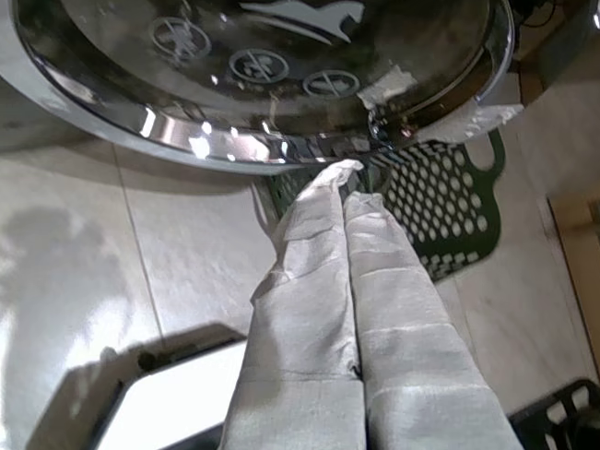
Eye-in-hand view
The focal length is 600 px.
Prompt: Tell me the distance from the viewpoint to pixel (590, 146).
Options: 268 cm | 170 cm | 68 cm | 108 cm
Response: 170 cm

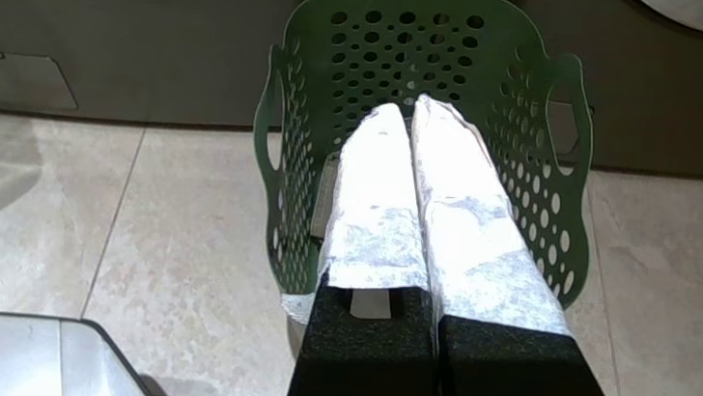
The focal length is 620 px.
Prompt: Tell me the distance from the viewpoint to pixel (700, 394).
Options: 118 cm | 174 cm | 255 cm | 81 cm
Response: 81 cm

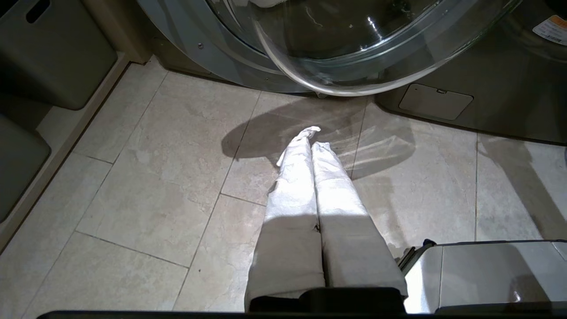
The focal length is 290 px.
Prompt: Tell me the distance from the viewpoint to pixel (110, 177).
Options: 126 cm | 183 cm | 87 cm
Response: 87 cm

